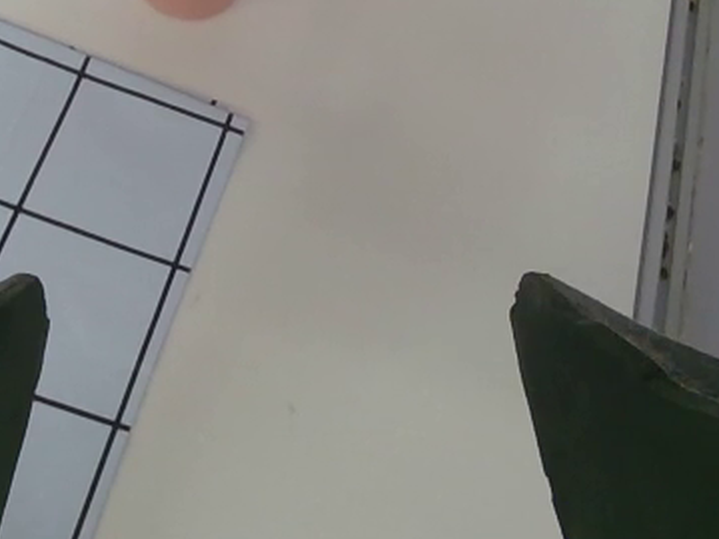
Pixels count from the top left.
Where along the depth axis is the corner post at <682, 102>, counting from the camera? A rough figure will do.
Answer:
561 mm
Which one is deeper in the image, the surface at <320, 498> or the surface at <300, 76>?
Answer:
the surface at <300, 76>
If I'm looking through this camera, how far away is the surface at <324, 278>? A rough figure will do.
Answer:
417 mm
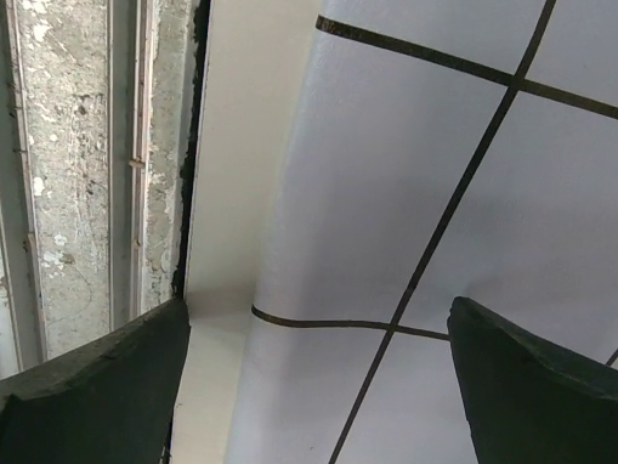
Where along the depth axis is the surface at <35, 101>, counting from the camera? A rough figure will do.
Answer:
120 mm
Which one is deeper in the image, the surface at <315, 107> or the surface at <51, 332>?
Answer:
the surface at <51, 332>
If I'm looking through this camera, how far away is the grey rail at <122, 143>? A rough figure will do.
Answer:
125 mm
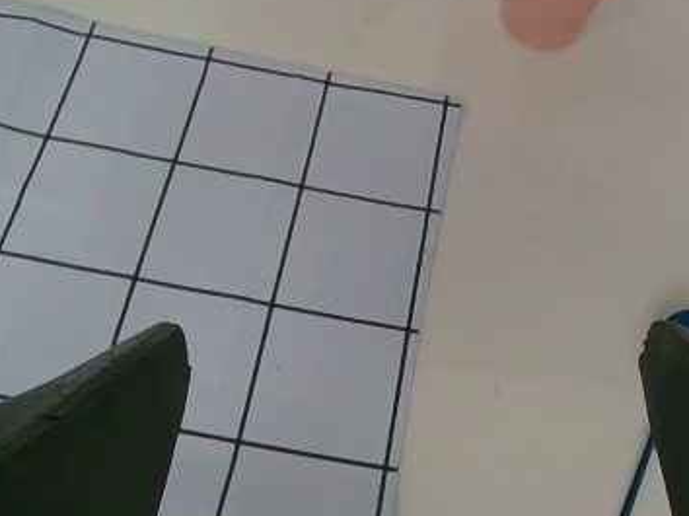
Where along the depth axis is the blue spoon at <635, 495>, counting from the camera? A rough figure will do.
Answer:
422 mm
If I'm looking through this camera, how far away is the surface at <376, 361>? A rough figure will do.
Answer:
451 mm
